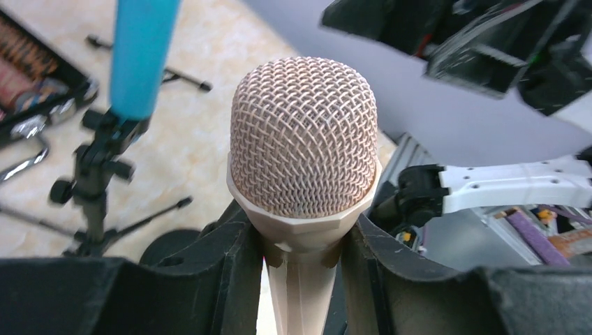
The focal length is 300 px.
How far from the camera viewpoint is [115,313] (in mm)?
35

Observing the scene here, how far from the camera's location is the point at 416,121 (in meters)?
0.781

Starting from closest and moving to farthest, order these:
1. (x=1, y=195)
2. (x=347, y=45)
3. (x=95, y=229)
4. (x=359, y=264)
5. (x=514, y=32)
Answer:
(x=359, y=264), (x=514, y=32), (x=95, y=229), (x=1, y=195), (x=347, y=45)

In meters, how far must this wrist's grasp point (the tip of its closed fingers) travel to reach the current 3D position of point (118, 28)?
0.152

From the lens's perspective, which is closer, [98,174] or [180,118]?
[98,174]

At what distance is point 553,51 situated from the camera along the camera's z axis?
273 mm

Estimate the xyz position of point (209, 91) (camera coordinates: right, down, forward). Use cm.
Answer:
(-16.8, -14.0, 55.0)

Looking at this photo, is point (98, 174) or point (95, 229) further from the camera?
point (95, 229)

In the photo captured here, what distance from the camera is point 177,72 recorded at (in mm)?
529

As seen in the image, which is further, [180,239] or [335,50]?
[335,50]

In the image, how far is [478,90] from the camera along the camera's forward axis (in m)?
0.200

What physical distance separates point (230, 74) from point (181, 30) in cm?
13.0

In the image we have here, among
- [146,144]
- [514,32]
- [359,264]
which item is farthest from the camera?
[146,144]

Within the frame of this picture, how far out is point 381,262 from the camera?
7.4 cm

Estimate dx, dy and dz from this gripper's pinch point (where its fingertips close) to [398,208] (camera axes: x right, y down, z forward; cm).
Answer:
(16.8, 5.1, 36.8)

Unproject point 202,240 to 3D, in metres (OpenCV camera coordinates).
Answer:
(-0.030, 0.022, 0.092)

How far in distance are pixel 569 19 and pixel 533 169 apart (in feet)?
0.845

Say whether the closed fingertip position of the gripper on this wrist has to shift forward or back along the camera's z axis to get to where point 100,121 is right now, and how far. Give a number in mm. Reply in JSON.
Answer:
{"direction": "forward", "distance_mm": 60}

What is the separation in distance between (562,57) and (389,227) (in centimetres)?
36.1

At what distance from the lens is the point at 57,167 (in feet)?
1.207

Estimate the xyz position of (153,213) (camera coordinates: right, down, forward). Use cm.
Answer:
(-19.4, 6.1, 39.6)

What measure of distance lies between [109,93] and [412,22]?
239 millimetres

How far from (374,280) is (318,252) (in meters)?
0.031

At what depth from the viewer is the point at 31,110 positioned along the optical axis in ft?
1.138

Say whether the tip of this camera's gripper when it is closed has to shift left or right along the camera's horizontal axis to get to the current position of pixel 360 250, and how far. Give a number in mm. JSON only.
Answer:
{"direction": "right", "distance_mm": 17}

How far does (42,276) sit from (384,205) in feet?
1.844

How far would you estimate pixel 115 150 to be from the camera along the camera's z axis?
207 mm
